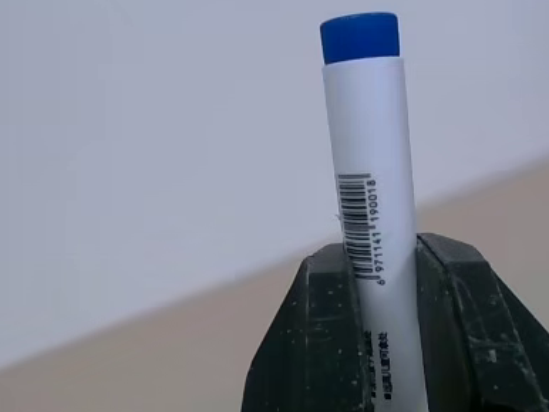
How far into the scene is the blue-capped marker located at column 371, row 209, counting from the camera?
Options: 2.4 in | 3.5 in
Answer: 3.5 in
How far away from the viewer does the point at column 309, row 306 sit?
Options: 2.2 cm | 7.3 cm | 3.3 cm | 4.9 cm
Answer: 7.3 cm
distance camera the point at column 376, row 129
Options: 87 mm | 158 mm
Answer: 87 mm
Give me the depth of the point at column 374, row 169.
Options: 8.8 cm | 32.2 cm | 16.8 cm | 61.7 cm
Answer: 8.8 cm
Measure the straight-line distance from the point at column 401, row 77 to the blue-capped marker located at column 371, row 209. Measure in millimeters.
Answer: 22 mm
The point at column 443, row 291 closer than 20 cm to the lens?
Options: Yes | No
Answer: Yes
